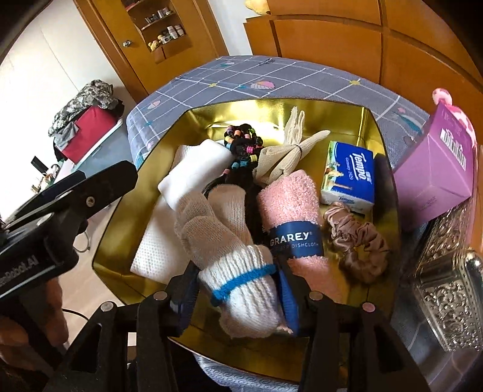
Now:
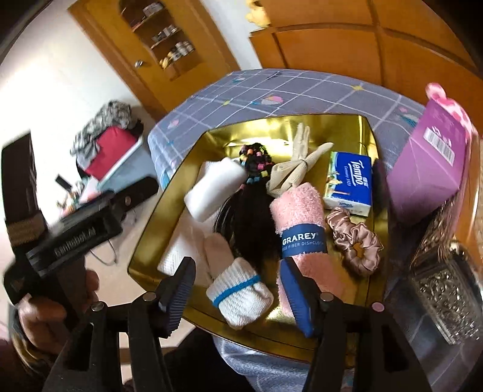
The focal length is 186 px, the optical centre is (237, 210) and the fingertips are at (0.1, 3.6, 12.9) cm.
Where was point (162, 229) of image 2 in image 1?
[131, 219]
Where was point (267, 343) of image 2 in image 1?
[253, 356]
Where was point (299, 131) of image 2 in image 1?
[293, 115]
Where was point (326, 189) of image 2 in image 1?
[325, 181]
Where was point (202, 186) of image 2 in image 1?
[179, 170]
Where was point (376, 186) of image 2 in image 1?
[379, 183]
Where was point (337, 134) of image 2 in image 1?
[334, 125]
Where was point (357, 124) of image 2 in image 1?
[359, 116]
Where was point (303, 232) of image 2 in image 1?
[293, 232]
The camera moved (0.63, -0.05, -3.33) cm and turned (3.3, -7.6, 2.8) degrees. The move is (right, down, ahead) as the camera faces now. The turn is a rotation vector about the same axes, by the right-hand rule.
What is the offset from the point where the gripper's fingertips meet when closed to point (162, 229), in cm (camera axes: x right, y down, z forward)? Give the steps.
In image 1: (131, 219)
Lens distortion: too large to triangulate
Depth: about 26.4 cm
Right of the camera: about -11.3 cm
Down from the camera: about 2.8 cm
Offset = (right, down, depth) - fingertips = (-11.3, 2.8, 26.4) - (0.1, 3.6, 12.9) = (-11.4, -0.8, 13.5) cm
Would the fingertips close on that exact spot? no
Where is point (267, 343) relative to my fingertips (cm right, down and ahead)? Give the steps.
In image 1: (253, 356)
Lens distortion: too large to triangulate
Depth: about 13.3 cm
Right of the camera: about 2.6 cm
Down from the camera: about 11.8 cm
Offset = (right, down, depth) - fingertips = (2.6, 11.8, 13.3) - (0.1, 3.6, 12.9) = (2.5, 8.2, 0.4) cm
Would the fingertips close on that exact spot? no
